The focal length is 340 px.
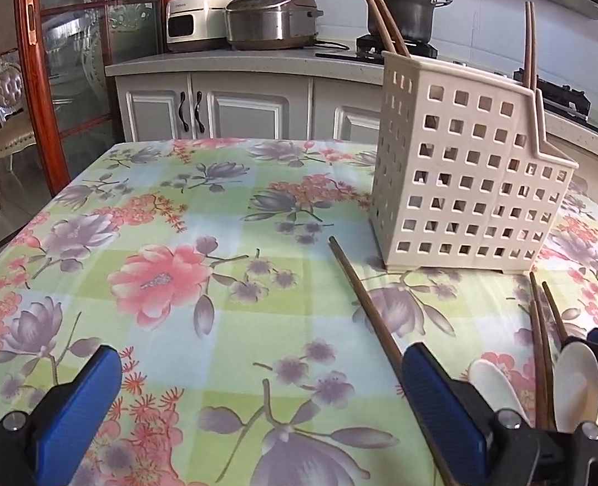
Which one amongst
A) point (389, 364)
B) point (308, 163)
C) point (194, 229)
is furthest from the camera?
point (308, 163)

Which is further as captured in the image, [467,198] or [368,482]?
[467,198]

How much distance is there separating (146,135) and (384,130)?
3.527 ft

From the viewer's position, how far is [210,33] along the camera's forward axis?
102.4 centimetres

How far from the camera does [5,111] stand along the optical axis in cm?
203.1

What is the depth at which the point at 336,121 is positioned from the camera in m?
0.783

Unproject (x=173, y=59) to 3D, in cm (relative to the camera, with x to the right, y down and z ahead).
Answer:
(-35.4, -54.7, 85.9)

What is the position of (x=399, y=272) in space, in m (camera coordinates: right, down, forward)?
(0.076, 0.022, 0.251)

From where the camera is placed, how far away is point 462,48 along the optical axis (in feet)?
3.233

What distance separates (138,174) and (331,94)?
52.9 cm

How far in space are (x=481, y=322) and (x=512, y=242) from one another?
72 mm

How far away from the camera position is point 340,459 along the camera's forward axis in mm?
138

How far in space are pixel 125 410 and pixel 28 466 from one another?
0.384ft

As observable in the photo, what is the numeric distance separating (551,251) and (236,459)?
349mm

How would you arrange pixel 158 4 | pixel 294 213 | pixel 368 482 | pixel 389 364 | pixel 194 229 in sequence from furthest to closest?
pixel 158 4
pixel 294 213
pixel 194 229
pixel 389 364
pixel 368 482

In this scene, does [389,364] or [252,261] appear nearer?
[389,364]

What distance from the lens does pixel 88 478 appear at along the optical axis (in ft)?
0.365

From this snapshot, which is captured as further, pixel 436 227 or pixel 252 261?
pixel 252 261

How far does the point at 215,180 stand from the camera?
363mm

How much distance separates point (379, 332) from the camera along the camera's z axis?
20.1cm

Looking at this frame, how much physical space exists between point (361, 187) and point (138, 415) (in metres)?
0.304

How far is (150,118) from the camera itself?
104.0cm

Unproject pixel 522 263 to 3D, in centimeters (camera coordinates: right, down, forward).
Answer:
(19.1, 1.6, 24.6)
